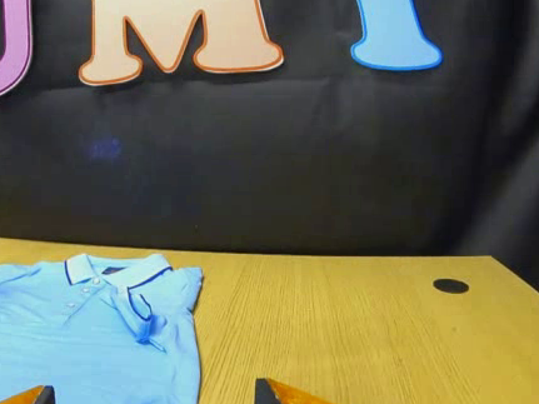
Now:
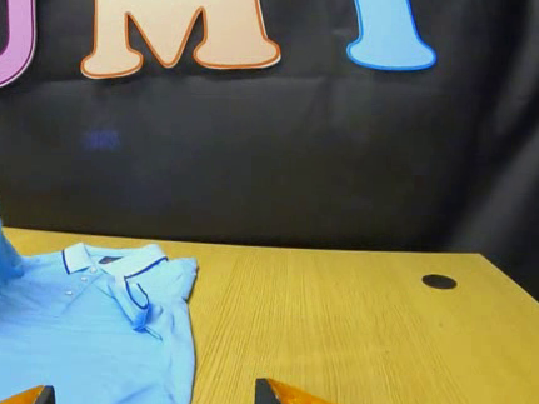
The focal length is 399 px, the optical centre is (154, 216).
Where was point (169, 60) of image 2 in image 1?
[169, 65]
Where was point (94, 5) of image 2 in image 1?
[91, 11]
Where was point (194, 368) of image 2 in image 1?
[199, 381]
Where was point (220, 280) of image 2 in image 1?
[226, 290]
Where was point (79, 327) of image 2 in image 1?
[81, 339]
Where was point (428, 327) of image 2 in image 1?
[440, 331]
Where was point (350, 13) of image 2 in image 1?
[353, 13]
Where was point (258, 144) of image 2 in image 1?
[262, 149]
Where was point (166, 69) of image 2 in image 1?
[167, 74]
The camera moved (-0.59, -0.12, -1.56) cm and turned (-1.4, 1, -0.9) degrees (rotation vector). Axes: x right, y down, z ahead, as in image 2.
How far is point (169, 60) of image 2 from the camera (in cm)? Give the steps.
Match in image 1: (169, 65)
Lens distortion: too large to triangulate
Estimated depth: about 66.5 cm
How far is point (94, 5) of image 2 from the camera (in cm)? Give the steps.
Match in image 1: (91, 11)
Lens distortion: too large to triangulate
Estimated depth: about 66.2 cm
